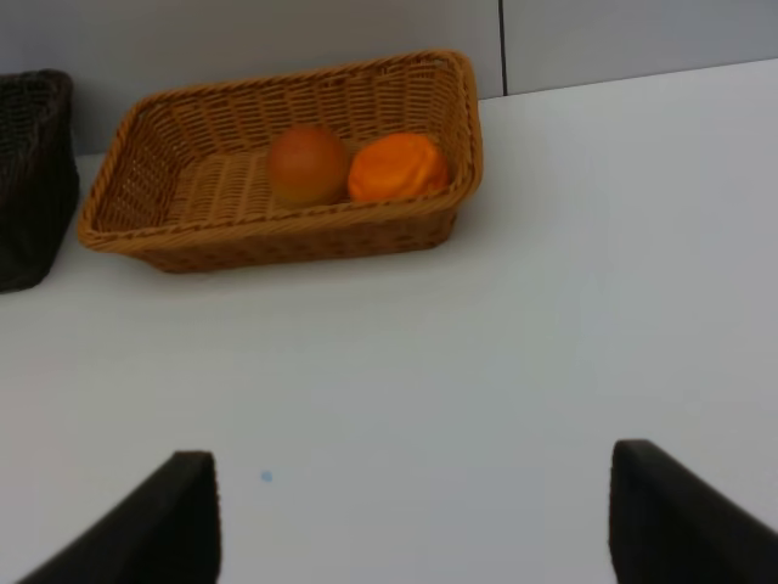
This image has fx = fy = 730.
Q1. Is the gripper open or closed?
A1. Open

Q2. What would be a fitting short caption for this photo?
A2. Wicker basket holding two orange items

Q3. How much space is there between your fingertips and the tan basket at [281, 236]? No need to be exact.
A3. Approximately 41 centimetres.

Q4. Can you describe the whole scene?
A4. A brown woven basket with two rounded orange objects inside sits toward the back of a plain white surface, against a grey panel. Part of a dark container shows at the left edge. Two dark, blurry gripper fingers reach in from the bottom corners, and the surface between them is mostly empty.

